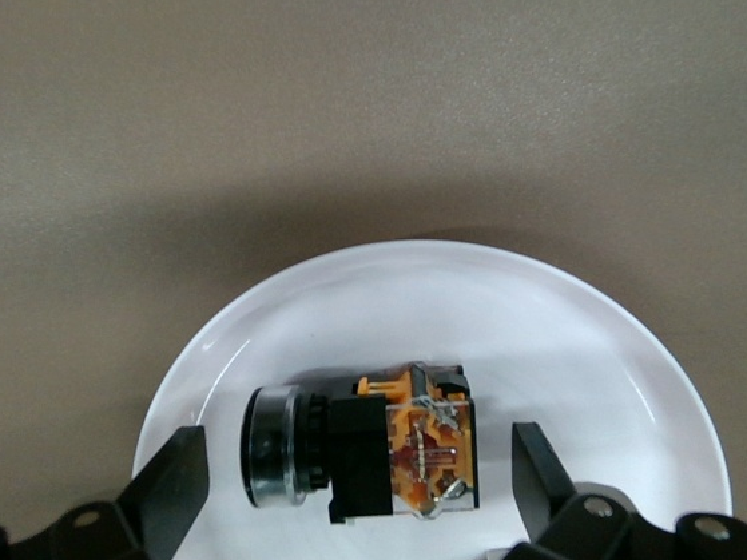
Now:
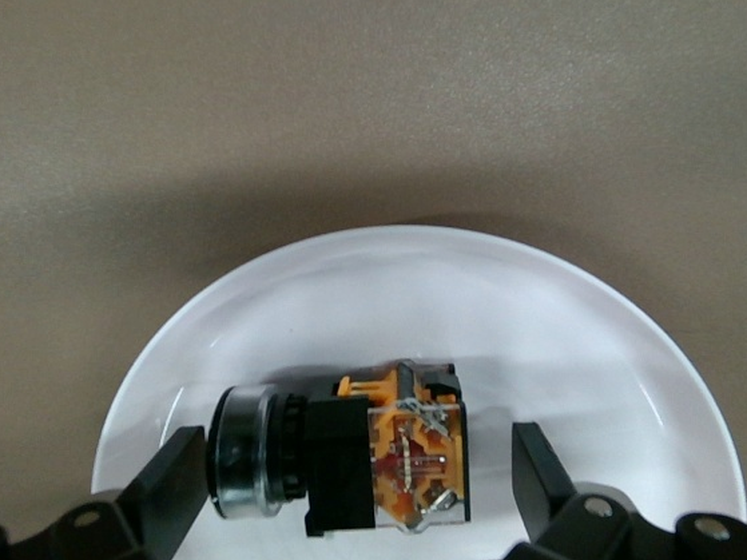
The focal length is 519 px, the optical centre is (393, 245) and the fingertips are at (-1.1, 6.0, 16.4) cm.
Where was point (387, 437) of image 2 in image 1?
[403, 432]
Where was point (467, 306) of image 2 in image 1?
[473, 312]
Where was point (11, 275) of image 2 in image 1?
[54, 286]
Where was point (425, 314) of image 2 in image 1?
[435, 320]
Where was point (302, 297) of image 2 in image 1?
[322, 305]
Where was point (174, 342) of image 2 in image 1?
[207, 348]
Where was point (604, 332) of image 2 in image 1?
[599, 335]
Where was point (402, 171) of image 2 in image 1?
[414, 189]
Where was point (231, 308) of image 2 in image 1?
[258, 316]
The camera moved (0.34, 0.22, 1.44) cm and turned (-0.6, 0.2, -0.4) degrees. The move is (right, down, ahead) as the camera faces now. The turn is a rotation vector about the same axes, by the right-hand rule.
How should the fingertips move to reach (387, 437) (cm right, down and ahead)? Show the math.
In image 1: (403, 432)
Lens distortion: small
Without the rotation = (403, 432) rotated by (0.6, -0.2, 0.4) degrees = (400, 426)
Disparity in x = 400 − 387 = 13 px
Pixels from centre = 400 − 393 = 7 px
Depth = (focal length × move right − pixels from centre × move ahead) ÷ disparity = (519 × 0.34 − 7 × 1.44) ÷ 13 = (176.46 − 10.08) ÷ 13 = 166.38 ÷ 13 = 12.8 cm
Right of the camera = (x − centre x) × depth ÷ focal length = (387 − 393) × 12.8 ÷ 519 = -0.1 cm
Down from the camera = (y − centre y) × depth ÷ focal length = (437 − 245) × 12.8 ÷ 519 = 4.7 cm
Offset = (right, down, depth) − fingertips = (-0.1, 4.7, 12.8) − (-1.1, 6.0, 16.4) = (1.0, -1.3, -3.6) cm
Between the fingers? maybe
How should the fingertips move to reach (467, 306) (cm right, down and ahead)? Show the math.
In image 1: (473, 312)
Lens distortion: small
Without the rotation = (473, 312) rotated by (0.6, -0.2, 0.4) degrees = (471, 307)
Disparity in x = 471 − 467 = 4 px, too small to triangulate
Estimated depth ≈ 14.6 cm
Right of the camera = (x − centre x) × depth ÷ focal length = (467 − 393) × 14.6 ÷ 519 = 2.1 cm
Down from the camera = (y − centre y) × depth ÷ focal length = (306 − 245) × 14.6 ÷ 519 = 1.7 cm
Offset = (right, down, depth) − fingertips = (2.1, 1.7, 14.6) − (-1.1, 6.0, 16.4) = (3.2, -4.3, -1.8) cm
Between the fingers? no
